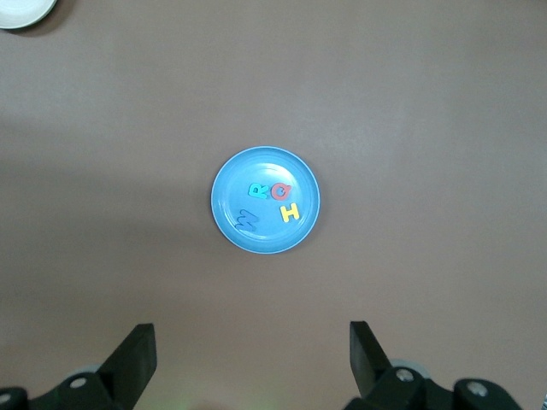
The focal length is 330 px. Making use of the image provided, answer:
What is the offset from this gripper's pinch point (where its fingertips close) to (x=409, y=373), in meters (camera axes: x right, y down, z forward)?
(0.053, -0.007, -0.061)

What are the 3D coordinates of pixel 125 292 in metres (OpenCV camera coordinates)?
(-0.297, 0.171, 0.651)

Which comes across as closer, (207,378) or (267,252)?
(267,252)

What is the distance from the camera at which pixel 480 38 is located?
1.909ft

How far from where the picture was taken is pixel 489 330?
661 millimetres

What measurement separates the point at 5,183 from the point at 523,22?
3.244 ft

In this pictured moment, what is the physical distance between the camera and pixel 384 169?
2.020ft

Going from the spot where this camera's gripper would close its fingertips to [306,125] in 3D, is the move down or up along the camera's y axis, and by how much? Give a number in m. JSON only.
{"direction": "up", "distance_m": 0.207}

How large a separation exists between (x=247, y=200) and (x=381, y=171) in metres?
0.256

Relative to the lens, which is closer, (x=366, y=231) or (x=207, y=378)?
(x=366, y=231)

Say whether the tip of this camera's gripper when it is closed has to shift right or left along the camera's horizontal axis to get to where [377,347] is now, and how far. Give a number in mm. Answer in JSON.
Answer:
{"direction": "right", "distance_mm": 49}

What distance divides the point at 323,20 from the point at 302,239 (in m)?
0.393

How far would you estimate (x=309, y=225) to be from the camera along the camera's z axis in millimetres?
612

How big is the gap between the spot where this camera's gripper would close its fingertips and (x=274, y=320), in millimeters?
523

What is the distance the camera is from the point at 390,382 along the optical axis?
102 millimetres

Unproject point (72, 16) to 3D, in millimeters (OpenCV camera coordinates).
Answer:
(-358, -335, 577)

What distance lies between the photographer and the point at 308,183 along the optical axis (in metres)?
0.607

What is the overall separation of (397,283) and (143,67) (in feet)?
2.057

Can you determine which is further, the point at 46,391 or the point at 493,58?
the point at 46,391

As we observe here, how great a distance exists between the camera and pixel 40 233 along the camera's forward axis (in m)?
0.635

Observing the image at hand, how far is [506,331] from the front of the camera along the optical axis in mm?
661

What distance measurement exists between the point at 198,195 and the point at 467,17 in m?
0.577

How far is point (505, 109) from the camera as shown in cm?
59.9

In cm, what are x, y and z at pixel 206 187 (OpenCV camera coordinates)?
(-12.9, -3.5, 62.1)

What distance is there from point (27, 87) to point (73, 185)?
0.629 ft
